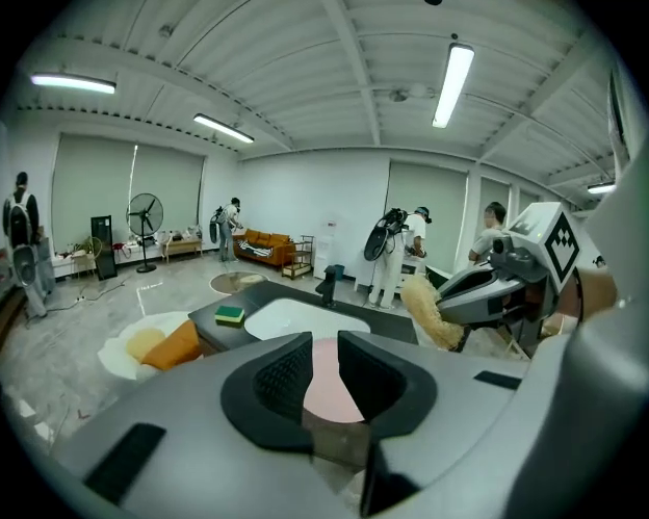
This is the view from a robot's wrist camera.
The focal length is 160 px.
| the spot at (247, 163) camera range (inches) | 147.4 |
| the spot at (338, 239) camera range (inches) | 125.4 |
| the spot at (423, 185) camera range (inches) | 102.3 |
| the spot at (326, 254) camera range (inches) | 116.9 |
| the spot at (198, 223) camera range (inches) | 131.4 |
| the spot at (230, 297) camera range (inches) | 23.9 |
